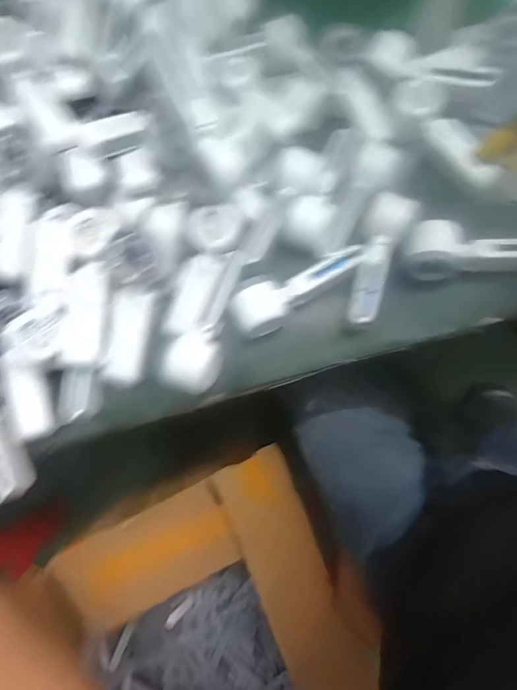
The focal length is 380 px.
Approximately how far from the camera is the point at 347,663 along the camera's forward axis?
57.0 centimetres

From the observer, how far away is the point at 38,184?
1.432ft

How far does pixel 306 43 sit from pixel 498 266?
38.8cm

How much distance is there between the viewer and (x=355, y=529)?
600 millimetres

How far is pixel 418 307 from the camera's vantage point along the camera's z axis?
0.466m

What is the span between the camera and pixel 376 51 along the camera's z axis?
0.492 m

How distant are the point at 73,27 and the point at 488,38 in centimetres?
54.0

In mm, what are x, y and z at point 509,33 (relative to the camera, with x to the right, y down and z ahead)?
(334, -414, 506)

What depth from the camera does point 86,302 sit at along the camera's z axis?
1.292 ft

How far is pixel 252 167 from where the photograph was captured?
0.440 metres

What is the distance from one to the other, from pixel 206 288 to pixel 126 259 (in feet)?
0.294

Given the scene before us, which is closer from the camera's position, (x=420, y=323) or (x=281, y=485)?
(x=420, y=323)

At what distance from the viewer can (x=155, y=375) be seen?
1.348 feet

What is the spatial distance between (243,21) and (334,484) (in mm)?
688

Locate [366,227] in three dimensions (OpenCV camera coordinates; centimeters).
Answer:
(12.9, -14.0, 45.6)

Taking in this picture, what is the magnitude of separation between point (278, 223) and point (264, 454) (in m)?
0.389

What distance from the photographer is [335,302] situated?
473mm

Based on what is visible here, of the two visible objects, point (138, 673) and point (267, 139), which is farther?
point (138, 673)

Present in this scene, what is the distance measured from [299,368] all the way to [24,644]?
379mm

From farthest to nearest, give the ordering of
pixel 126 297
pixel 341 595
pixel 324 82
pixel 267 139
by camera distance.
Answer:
pixel 341 595 > pixel 324 82 > pixel 267 139 > pixel 126 297

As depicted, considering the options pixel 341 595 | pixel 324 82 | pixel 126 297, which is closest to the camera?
pixel 126 297

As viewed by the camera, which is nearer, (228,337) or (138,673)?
(228,337)

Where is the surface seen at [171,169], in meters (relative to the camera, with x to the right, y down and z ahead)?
(-0.103, -0.208, 0.451)
